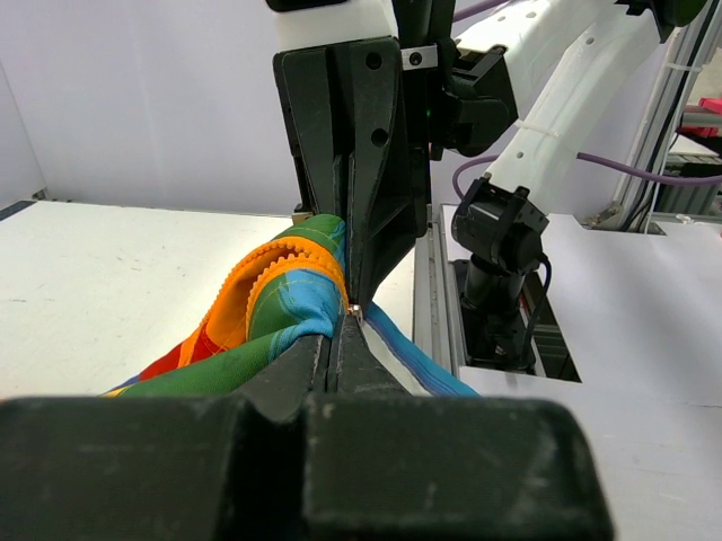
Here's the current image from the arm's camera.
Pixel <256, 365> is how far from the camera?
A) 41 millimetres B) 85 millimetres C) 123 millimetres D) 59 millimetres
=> C)
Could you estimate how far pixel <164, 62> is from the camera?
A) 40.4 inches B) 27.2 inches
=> B)
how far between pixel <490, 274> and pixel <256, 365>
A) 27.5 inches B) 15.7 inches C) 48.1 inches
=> B)
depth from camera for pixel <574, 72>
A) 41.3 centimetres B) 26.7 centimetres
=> A)
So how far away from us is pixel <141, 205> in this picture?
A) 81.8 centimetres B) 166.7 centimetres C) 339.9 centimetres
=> A)
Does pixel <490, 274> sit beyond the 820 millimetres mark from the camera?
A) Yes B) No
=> B)
